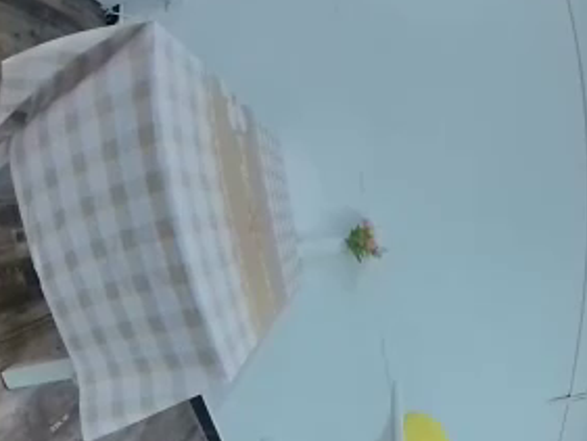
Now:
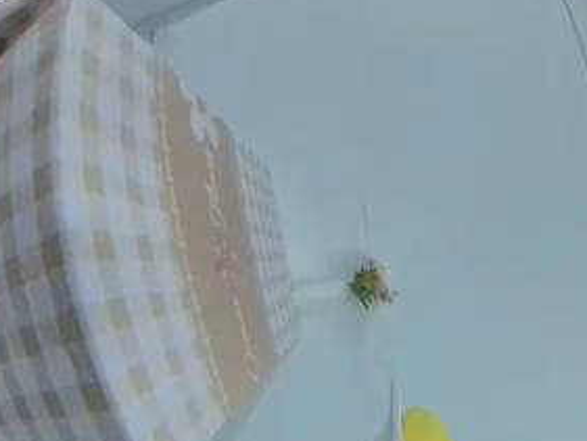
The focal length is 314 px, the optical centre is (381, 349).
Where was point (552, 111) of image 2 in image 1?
[537, 95]
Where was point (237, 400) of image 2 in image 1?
[264, 327]
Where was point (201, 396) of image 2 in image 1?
[246, 321]
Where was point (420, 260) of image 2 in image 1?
[407, 222]
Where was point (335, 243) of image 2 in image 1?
[334, 204]
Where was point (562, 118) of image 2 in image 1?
[546, 102]
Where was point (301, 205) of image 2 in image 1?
[306, 170]
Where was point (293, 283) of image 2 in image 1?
[298, 237]
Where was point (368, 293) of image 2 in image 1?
[361, 249]
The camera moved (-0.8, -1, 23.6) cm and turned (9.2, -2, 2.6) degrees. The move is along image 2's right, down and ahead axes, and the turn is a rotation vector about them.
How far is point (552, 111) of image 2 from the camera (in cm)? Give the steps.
Same point in image 1: (537, 95)
Lens distortion: too large to triangulate
Estimated depth ≈ 102.2 cm
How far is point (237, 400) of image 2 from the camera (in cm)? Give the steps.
Same point in image 1: (264, 327)
Lens distortion: too large to triangulate
Estimated depth ≈ 53.1 cm
